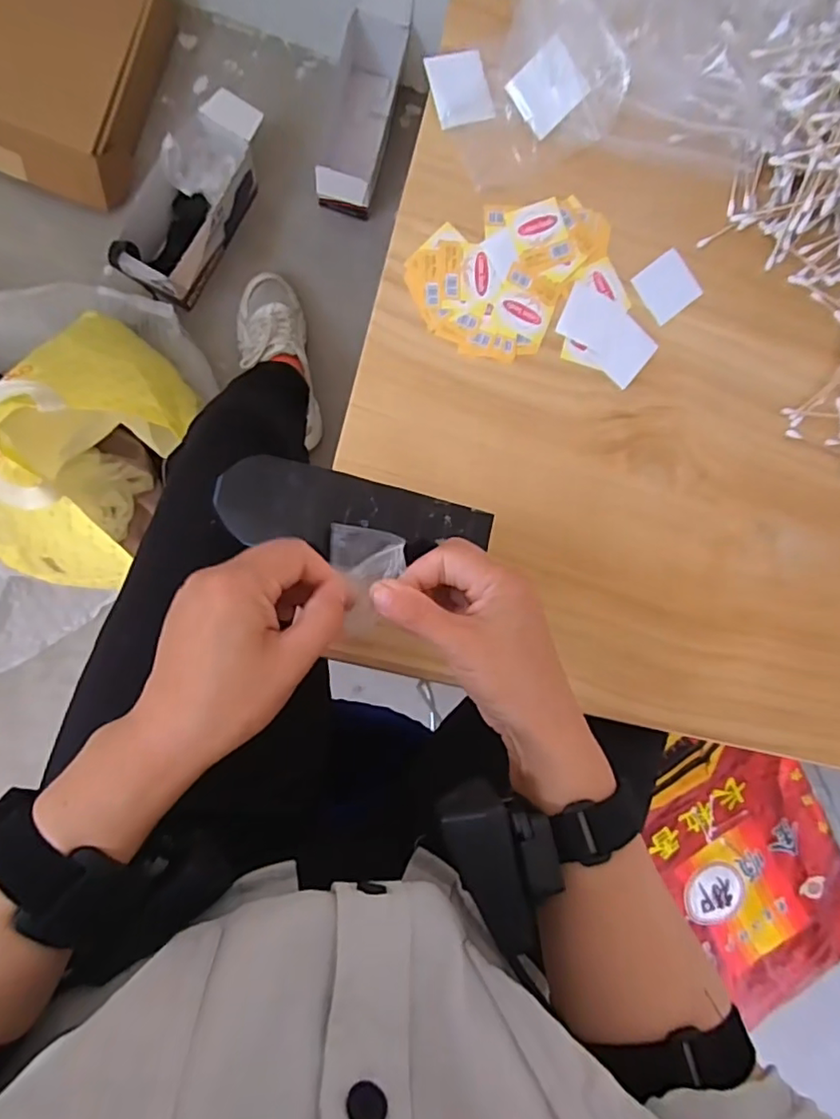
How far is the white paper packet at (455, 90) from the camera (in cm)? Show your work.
Opposite edges: (452, 52), (469, 125)
Physical size ≈ 4.9 cm
Size in pixels = √((469 - 452)² + (125 - 52)²) = 75 px
Focal length ≈ 580 px
Distance = focal length · physical size / size in pixels = 580 · 4.9 / 75 = 37.9 cm
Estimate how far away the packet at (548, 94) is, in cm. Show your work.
Opposite edges: (519, 114), (573, 60)
Physical size ≈ 5.1 cm
Size in pixels = √((573 - 519)² + (114 - 60)²) = 76 px
Distance = focal length · physical size / size in pixels = 580 · 5.1 / 76 = 38.9 cm
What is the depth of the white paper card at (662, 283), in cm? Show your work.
Opposite edges: (650, 263), (684, 310)
Physical size ≈ 4.1 cm
Size in pixels = √((684 - 650)² + (310 - 263)²) = 58 px
Distance = focal length · physical size / size in pixels = 580 · 4.1 / 58 = 41.0 cm
